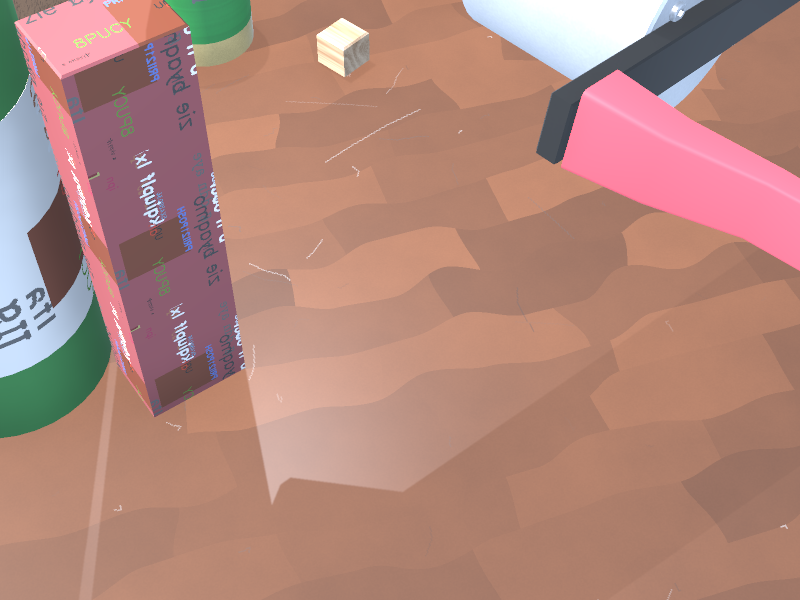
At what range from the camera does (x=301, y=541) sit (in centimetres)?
47.6

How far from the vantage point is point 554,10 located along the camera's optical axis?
0.294 meters

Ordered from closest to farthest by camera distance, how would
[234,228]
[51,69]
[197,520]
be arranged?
[51,69] < [197,520] < [234,228]

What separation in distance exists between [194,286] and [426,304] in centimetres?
12.2

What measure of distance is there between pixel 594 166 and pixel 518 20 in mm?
59

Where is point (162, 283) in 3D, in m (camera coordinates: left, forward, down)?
(0.090, 0.460, -0.006)

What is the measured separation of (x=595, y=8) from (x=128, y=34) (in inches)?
6.44

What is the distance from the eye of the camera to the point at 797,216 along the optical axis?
0.246 metres

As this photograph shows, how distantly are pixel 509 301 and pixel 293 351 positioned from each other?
10.1 cm

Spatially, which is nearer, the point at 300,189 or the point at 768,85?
the point at 300,189

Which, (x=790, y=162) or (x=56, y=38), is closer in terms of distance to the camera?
(x=56, y=38)

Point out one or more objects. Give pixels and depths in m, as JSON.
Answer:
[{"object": "box", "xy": [139, 187], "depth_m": 0.420}]

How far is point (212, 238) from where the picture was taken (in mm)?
460

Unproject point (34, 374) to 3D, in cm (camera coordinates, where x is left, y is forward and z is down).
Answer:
(14.6, 48.5, 3.0)

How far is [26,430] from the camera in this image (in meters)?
0.507

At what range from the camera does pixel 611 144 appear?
0.258 metres

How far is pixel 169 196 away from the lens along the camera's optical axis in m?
0.431

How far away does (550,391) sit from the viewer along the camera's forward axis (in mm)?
522
